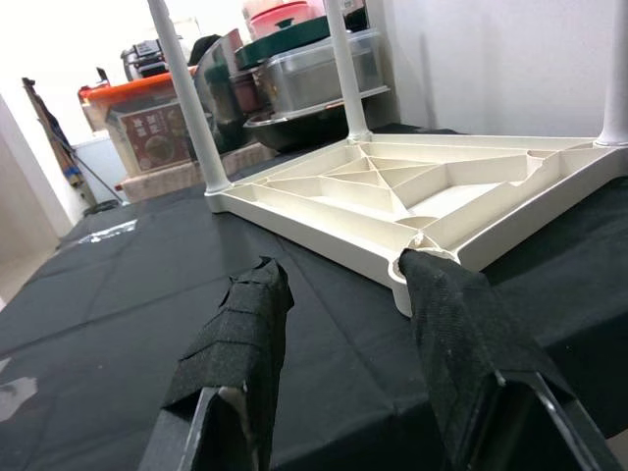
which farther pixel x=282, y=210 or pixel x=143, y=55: pixel x=143, y=55
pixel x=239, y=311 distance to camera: 8 centimetres
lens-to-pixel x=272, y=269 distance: 9 centimetres
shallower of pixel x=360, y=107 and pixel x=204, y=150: pixel x=204, y=150
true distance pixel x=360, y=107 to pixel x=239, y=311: 80 centimetres
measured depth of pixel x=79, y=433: 28 centimetres
